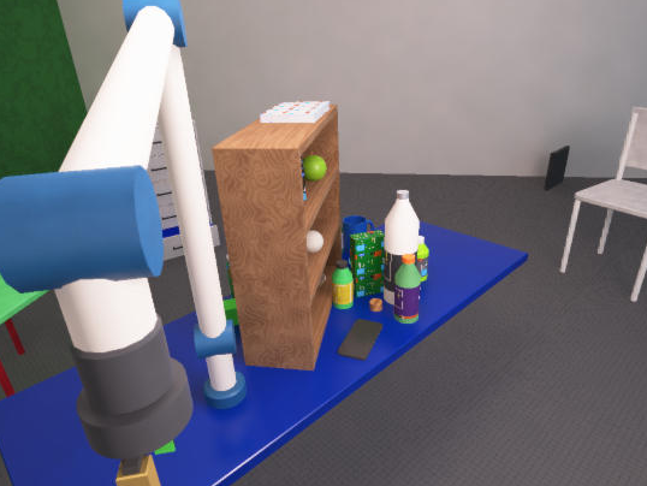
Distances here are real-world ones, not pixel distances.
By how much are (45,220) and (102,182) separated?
0.03 metres

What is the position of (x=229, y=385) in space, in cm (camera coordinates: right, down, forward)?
(-19.3, 29.2, 91.8)

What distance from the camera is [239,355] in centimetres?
107.3

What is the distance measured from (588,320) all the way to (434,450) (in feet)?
3.71

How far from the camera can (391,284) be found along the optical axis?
4.001ft

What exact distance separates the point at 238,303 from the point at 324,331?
26.8 cm

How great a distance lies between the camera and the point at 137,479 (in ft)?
0.95

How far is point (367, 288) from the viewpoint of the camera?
1280 mm

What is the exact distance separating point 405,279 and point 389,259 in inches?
4.04

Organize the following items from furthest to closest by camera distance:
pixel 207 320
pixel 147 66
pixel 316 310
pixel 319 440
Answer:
pixel 319 440 > pixel 316 310 > pixel 207 320 > pixel 147 66

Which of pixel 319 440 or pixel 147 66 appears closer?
pixel 147 66

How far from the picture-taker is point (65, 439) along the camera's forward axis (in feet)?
2.84

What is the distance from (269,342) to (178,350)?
0.26 meters

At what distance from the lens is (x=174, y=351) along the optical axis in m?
1.10

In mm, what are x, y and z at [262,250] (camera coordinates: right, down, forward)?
(-121, 16, 901)

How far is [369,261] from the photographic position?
1246mm

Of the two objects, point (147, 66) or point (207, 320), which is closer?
point (147, 66)

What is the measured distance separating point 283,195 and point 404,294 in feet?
1.47

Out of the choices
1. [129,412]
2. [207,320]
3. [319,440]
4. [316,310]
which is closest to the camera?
[129,412]

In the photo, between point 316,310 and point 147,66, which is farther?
point 316,310

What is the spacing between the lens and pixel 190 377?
1012mm

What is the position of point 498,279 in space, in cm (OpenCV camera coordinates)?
(53.1, 11.2, 137.2)

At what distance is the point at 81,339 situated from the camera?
268mm
